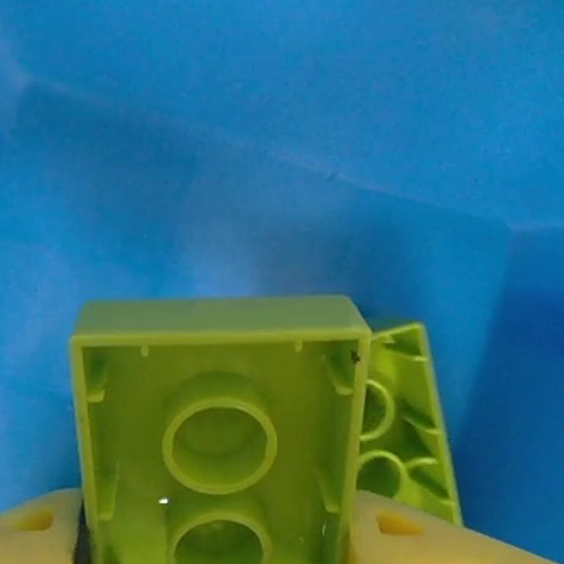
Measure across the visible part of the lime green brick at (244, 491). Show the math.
Physical size ≈ 3.0 cm
Edge pixels: (85, 491), (353, 491)
Size in pixels = 353 − 85 = 268 px
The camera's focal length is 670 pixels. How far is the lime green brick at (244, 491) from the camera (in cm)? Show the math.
Distance = focal length × physical size ÷ size in pixels = 670 × 3.0 ÷ 268 = 7.5 cm
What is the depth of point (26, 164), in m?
0.15
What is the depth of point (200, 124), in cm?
14.4
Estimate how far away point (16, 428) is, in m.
0.15
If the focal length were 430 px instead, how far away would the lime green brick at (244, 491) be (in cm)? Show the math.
Distance = focal length × physical size ÷ size in pixels = 430 × 3.0 ÷ 268 = 4.8 cm
